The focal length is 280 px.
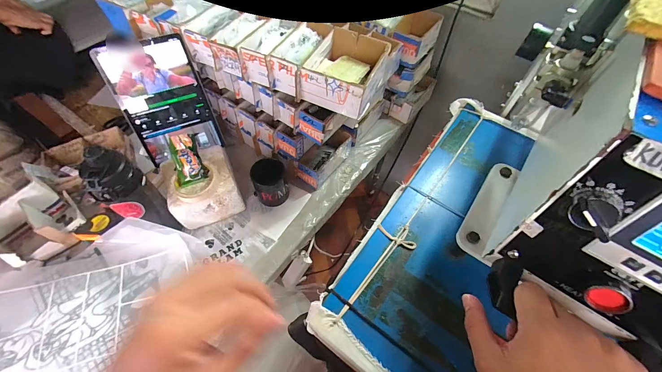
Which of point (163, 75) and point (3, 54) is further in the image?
point (3, 54)

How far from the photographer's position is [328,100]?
21.31 inches

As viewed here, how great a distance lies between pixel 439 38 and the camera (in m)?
0.814

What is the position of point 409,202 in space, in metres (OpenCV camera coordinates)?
(0.145, 0.030, 0.521)

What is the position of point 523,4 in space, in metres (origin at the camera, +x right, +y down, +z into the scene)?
(0.481, -0.456, 0.706)

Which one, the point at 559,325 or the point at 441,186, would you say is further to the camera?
the point at 441,186

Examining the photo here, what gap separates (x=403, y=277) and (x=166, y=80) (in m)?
0.601

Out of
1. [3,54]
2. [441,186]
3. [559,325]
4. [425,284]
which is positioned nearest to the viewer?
[559,325]

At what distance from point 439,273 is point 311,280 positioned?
444mm

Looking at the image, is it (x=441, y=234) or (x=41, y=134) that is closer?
(x=441, y=234)

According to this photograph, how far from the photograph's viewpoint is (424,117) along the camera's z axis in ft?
3.302

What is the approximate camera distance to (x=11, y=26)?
2.848 feet

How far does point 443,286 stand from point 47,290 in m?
0.746

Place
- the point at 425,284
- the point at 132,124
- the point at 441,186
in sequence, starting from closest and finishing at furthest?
1. the point at 425,284
2. the point at 441,186
3. the point at 132,124

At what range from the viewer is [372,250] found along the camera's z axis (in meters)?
0.465

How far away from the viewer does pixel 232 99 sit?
2.340 feet

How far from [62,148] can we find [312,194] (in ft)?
2.108

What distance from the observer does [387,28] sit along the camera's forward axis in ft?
2.445

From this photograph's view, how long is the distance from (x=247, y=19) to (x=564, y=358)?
725mm

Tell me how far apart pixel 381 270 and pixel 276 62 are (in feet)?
1.360

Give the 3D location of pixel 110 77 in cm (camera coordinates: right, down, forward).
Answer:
(-42.7, -21.0, 54.5)

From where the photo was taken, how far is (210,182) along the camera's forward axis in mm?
595

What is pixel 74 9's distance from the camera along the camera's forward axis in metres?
1.013
